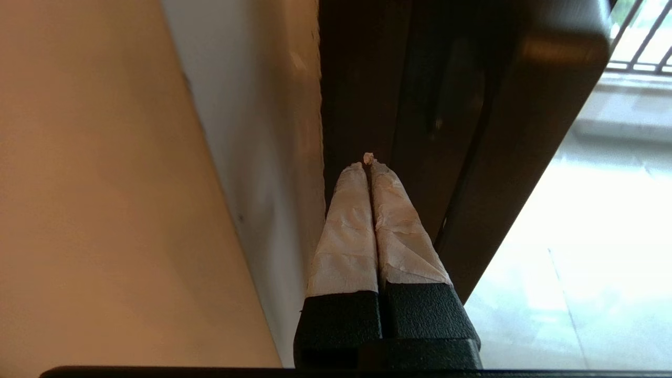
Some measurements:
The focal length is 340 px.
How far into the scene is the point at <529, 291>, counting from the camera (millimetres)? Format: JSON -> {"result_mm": 1169}
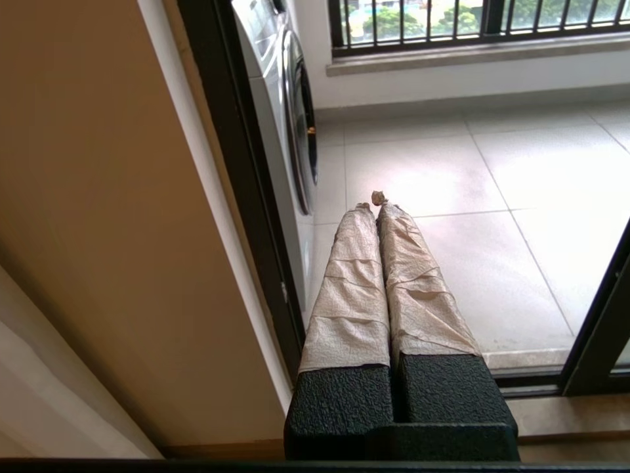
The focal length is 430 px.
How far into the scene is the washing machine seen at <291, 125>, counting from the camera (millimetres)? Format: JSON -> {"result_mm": 1002}
